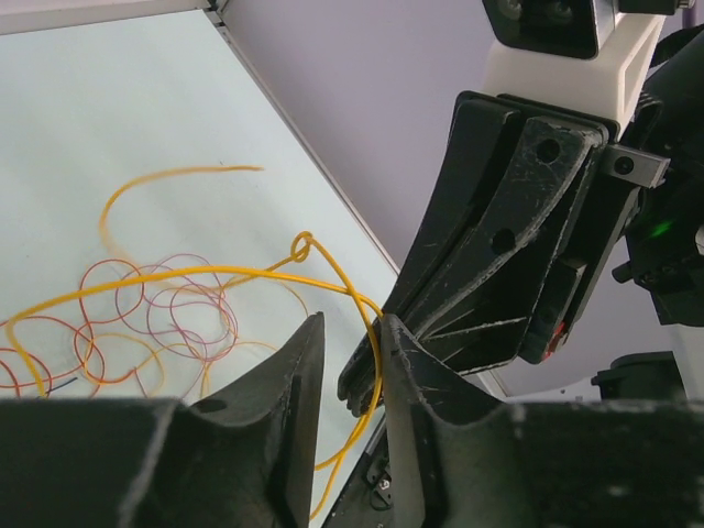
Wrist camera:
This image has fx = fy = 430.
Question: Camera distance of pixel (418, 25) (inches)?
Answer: That's 25.8 inches.

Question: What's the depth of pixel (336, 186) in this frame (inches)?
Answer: Approximately 32.6 inches.

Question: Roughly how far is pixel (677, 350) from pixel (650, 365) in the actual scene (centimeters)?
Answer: 14.5 centimeters

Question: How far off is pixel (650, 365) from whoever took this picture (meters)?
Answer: Somewhere near 0.419 meters.

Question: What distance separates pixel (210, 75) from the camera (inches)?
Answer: I'd say 26.8 inches.

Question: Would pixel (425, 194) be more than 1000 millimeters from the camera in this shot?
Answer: No

